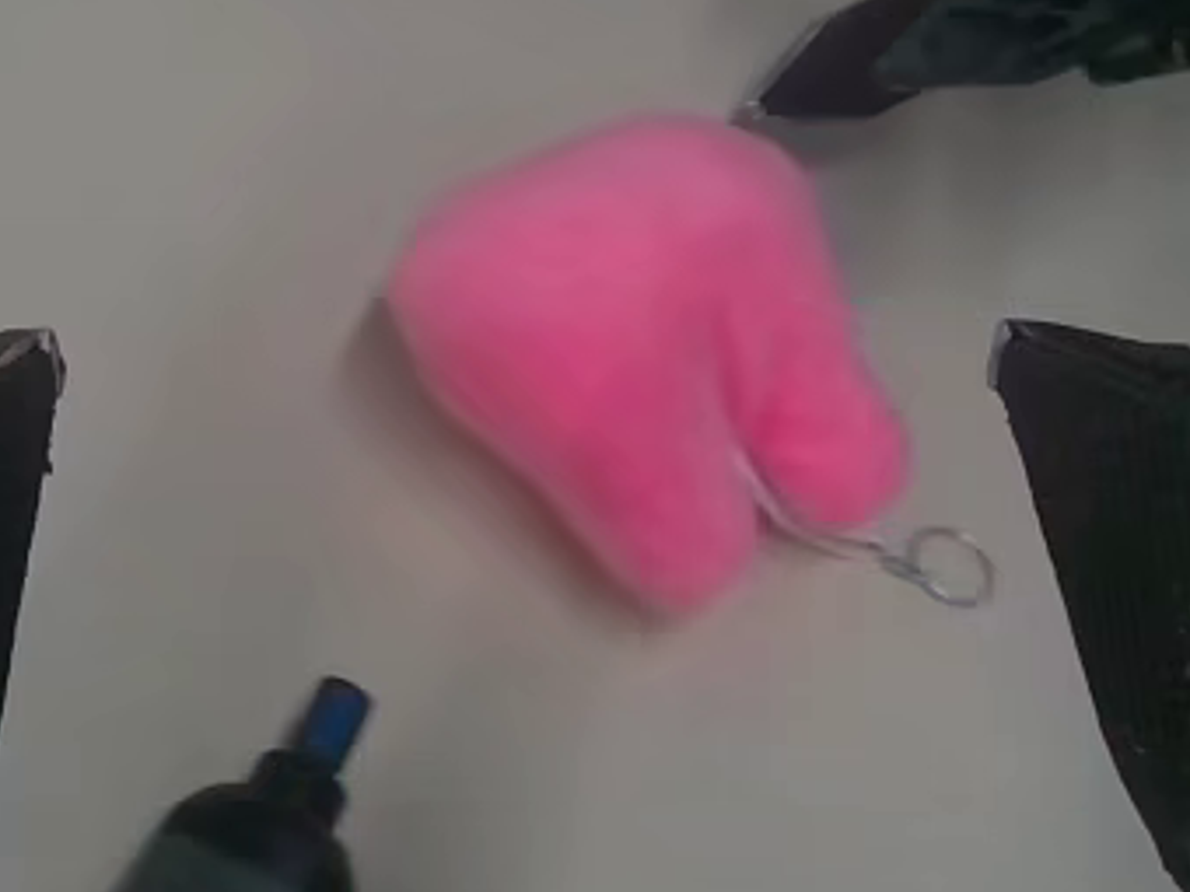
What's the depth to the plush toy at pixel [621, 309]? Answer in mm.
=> 243 mm.
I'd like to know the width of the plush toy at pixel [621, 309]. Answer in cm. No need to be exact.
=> 8 cm.
